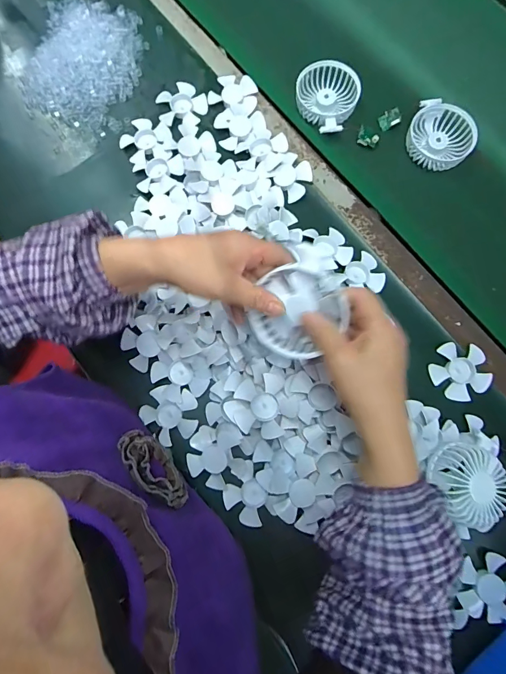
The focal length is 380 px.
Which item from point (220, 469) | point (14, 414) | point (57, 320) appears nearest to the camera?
point (14, 414)

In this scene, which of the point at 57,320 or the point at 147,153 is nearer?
the point at 57,320

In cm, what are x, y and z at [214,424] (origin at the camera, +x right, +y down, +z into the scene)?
(-4.7, 10.7, 46.5)

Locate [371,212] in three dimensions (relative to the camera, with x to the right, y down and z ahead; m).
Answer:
(0.165, -0.174, 0.529)

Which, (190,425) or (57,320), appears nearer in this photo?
(57,320)

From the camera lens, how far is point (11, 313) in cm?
33.6

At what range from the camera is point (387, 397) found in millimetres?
297

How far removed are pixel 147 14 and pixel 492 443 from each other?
779mm

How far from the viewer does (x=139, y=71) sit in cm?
57.0

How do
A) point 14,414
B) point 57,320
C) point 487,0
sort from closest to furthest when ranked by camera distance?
point 14,414, point 57,320, point 487,0

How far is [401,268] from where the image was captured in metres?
0.51

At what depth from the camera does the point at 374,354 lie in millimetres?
299

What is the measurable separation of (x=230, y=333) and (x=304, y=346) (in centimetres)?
9.9

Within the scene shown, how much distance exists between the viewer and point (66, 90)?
1.823 ft

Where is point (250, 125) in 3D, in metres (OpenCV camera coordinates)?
(-0.004, -0.302, 0.541)

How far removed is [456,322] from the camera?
19.33 inches

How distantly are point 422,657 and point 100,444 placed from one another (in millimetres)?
284

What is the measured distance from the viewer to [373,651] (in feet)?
0.93

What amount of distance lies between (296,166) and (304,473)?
15.85 inches

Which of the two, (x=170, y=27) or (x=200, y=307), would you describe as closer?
(x=200, y=307)

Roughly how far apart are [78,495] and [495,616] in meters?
0.48

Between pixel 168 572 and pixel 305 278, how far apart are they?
254 millimetres

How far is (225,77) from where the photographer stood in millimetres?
558
